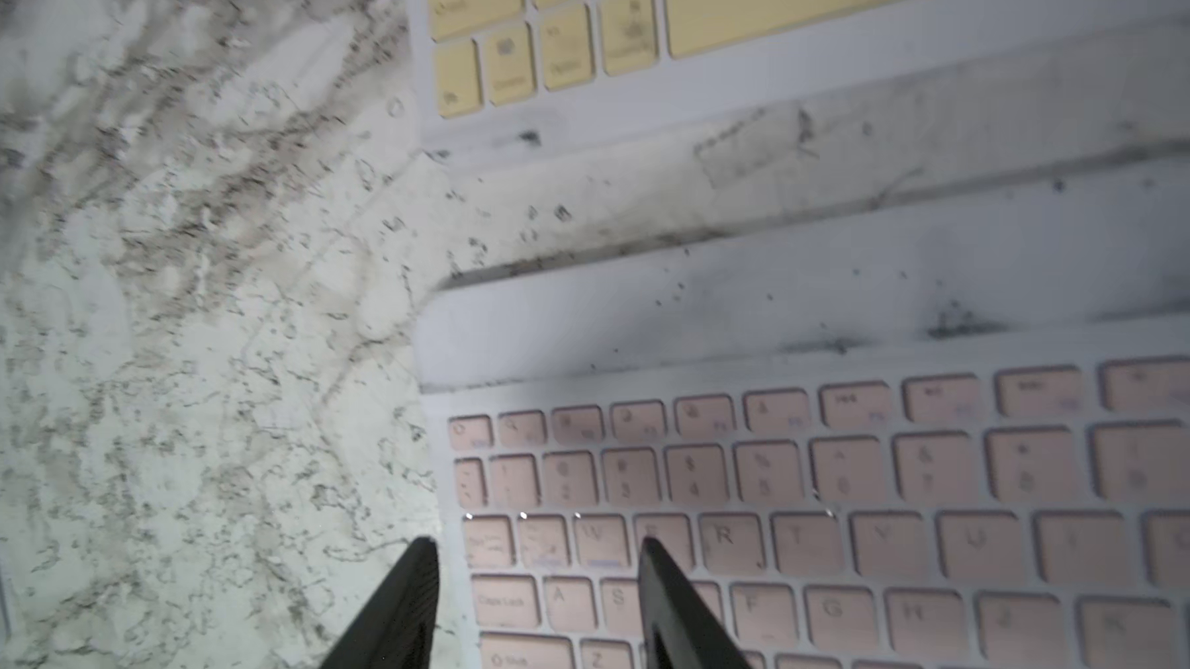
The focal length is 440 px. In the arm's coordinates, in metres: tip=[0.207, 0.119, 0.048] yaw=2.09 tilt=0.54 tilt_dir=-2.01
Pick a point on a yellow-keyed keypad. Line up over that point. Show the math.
Yellow-keyed keypad: at (508, 47)
Where the gripper would land: (584, 495)
Gap right in the image ≈ -0.024 m
Gap up in the image ≈ 0.124 m
Image right, in the arm's axes = (cos(yaw), sin(yaw)) = (cos(2.09), sin(2.09)) = (-0.496, 0.868)
Image up, in the arm's axes = (-sin(yaw), cos(yaw)) = (-0.868, -0.496)
Move = gap right * image right + gap up * image up = -0.024 * (-0.496, 0.868) + 0.124 * (-0.868, -0.496) = (-0.096, -0.082) m
New position = tip + move = (0.207, 0.119) + (-0.096, -0.082) = (0.111, 0.037) m
Length of the move = sqrt((-0.096)^2 + (-0.082)^2) = 0.126 m
Lined up before the move (within 0.02 m)? 0.126 >= 0.02, so no
